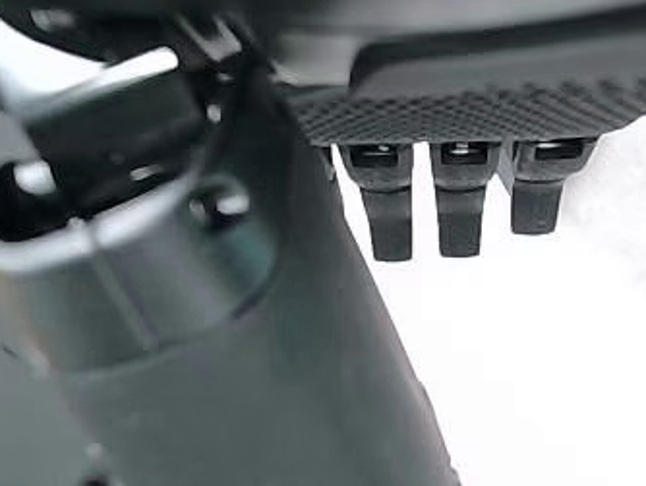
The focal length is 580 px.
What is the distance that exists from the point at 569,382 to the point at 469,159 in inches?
17.38

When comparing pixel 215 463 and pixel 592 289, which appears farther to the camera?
pixel 592 289

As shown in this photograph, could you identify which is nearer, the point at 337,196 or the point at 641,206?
the point at 337,196

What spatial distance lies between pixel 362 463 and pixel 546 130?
58 millimetres

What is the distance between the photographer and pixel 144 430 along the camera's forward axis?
57 mm

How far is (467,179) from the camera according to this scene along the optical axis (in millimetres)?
149

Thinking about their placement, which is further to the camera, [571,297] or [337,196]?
[571,297]

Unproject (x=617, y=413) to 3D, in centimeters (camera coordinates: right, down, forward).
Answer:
(25.9, 14.9, 47.1)

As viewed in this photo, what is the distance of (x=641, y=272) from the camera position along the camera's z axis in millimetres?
518

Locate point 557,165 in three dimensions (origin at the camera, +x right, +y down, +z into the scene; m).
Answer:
(0.052, -0.017, 0.126)

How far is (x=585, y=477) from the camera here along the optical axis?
0.46 metres

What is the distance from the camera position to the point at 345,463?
0.202 ft

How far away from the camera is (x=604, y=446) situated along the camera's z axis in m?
0.47

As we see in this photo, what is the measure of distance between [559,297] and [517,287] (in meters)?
0.05

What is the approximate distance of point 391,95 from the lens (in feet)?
0.23

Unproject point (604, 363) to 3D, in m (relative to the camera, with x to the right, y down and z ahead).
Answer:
(0.258, 0.109, 0.498)

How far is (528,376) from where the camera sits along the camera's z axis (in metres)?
0.53

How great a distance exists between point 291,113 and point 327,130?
0.102ft

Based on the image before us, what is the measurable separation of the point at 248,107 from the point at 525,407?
0.53 meters

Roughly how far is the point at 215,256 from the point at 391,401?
1.07 inches

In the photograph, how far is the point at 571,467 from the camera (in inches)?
18.54
